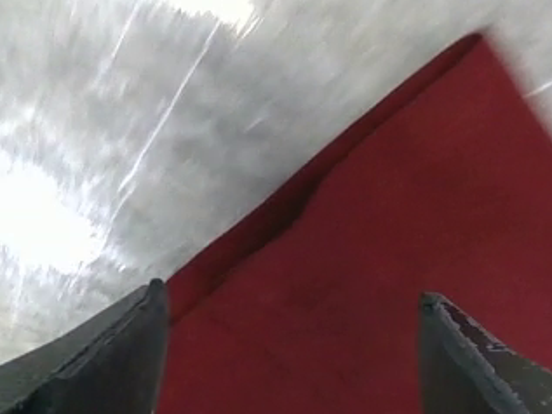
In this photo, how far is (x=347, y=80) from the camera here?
0.22 metres

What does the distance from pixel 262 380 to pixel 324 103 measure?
0.10 m

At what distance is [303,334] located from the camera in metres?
0.24

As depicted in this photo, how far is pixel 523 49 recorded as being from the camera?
22.7cm

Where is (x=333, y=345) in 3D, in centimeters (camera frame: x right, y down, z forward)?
(2.1, 4.9, 24.1)

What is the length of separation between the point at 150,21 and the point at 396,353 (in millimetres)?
140

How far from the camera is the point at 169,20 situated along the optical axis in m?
0.21

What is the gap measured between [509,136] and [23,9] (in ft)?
0.52

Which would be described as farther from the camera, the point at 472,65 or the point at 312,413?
the point at 312,413

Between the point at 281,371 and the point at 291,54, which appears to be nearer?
the point at 291,54

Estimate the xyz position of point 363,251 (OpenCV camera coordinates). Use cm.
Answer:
(3.0, 1.5, 23.4)

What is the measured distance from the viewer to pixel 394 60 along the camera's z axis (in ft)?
0.73

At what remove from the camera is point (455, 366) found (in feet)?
0.34

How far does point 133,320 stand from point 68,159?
0.348 feet

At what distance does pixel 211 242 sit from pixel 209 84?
0.05 meters

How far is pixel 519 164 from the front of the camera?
0.23 m

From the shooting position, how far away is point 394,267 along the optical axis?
0.24 metres

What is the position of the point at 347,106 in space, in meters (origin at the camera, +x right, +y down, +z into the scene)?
(0.024, -0.033, 0.223)

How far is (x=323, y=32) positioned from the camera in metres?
0.22

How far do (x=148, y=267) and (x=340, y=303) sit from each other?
6.7cm
